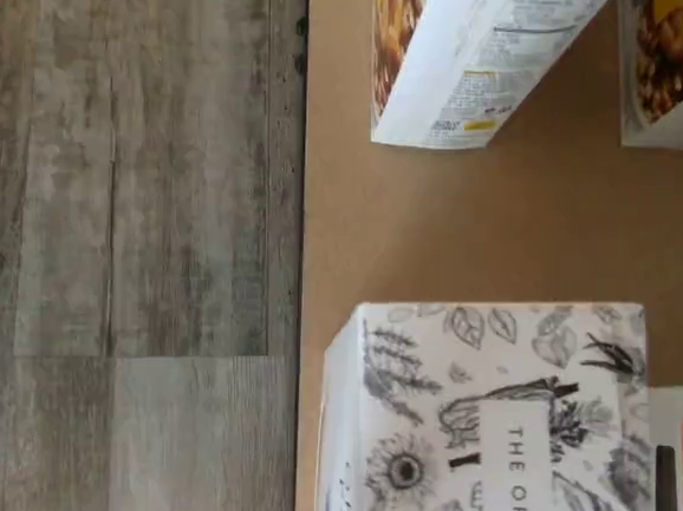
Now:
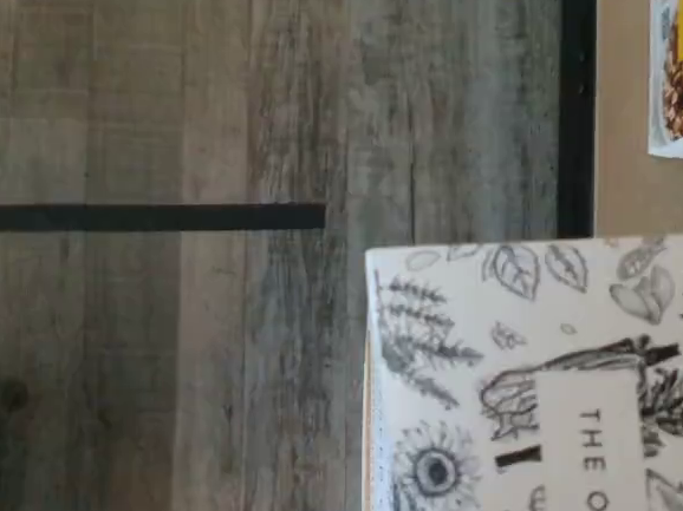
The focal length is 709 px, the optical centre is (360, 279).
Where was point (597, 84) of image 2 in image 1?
[308, 53]
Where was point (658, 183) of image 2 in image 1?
[383, 174]
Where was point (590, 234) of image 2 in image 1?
[304, 239]
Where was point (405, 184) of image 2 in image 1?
[104, 187]
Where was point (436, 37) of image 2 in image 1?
[151, 13]
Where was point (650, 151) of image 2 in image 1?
[371, 134]
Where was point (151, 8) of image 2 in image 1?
out of view
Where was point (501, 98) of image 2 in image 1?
[231, 87]
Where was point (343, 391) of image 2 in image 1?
[2, 457]
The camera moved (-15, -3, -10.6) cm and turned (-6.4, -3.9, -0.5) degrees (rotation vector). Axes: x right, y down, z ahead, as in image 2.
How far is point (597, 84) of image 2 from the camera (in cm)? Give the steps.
Same point in image 1: (308, 53)
Lens distortion: small
Corrected for the turn = (308, 53) rotated by (6.4, 3.9, 0.5) degrees = (358, -37)
Parallax in x = 358 - 597 = -239 px
Pixels from centre = 358 - 360 = -2 px
Depth = (focal length * move right - pixels from centre * move ahead) / parallax = (709 * (-15) - (-2) * (-10.6)) / (-239) = (-10635 - 21.2) / (-239) = -10656.2 / (-239) = 44.6 cm
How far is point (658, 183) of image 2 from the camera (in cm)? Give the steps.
Same point in image 1: (383, 174)
Lens distortion: small
Corrected for the turn = (383, 174) rotated by (6.4, 3.9, 0.5) degrees = (434, 91)
Parallax in x = 434 - 658 = -224 px
Pixels from centre = 434 - 360 = 74 px
Depth = (focal length * move right - pixels from centre * move ahead) / parallax = (709 * (-15) - 74 * (-10.6)) / (-224) = (-10635 - (-784.4)) / (-224) = -9850.6 / (-224) = 44.0 cm
